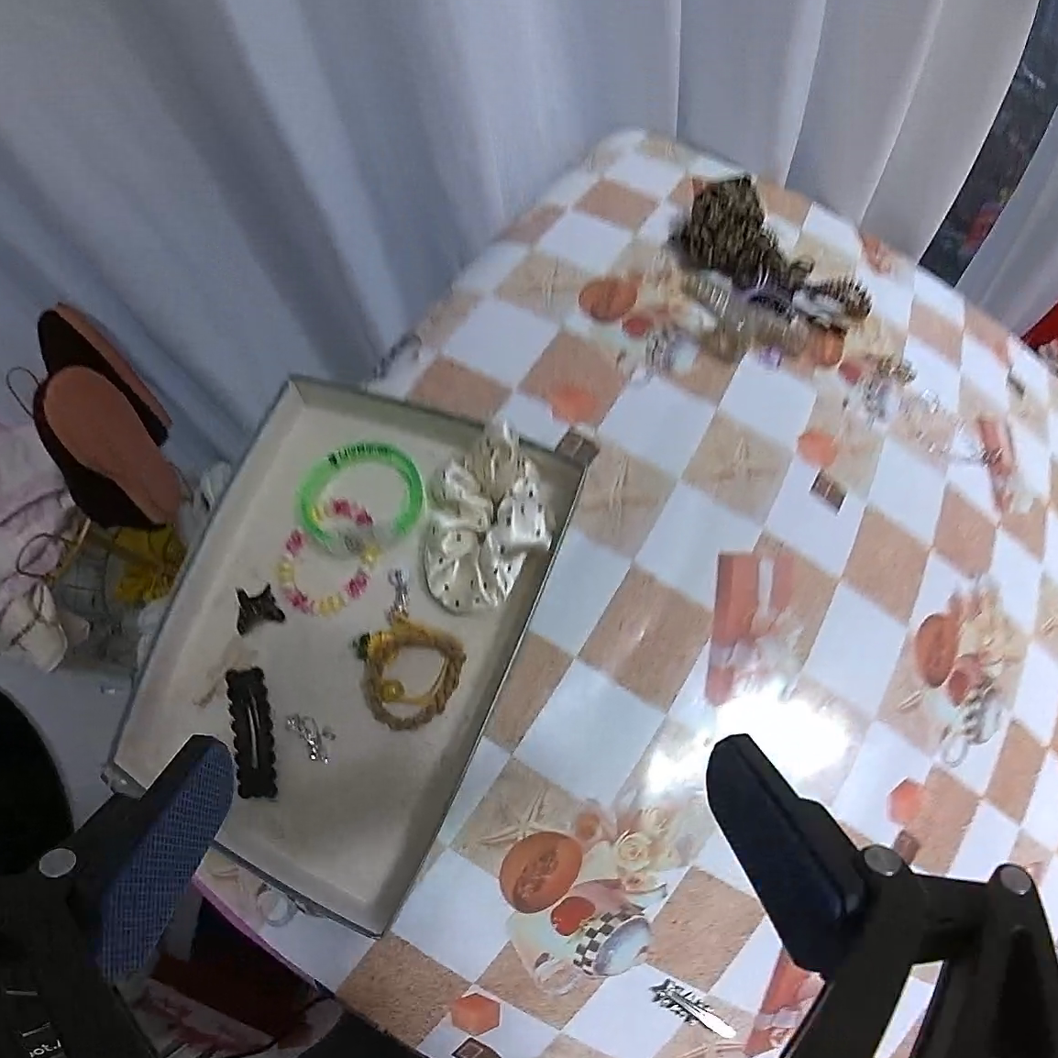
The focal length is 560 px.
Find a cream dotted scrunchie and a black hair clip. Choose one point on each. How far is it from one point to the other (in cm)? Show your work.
Cream dotted scrunchie: at (490, 515), depth ≈ 32.2 cm
Black hair clip: at (251, 714), depth ≈ 32.3 cm
Offset in the image plane ≈ 19.0 cm
Depth offset = 32.3 - 32.2 = 0.1 cm
Total distance = sqrt(offset in the image plane^2 + depth offset^2) = sqrt(19.0^2 + 0.1^2) = 19.0 cm
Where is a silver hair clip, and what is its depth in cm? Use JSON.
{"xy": [297, 722], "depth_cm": 32.3}
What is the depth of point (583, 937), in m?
0.27
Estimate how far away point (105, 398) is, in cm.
45.2
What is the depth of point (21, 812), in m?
0.59
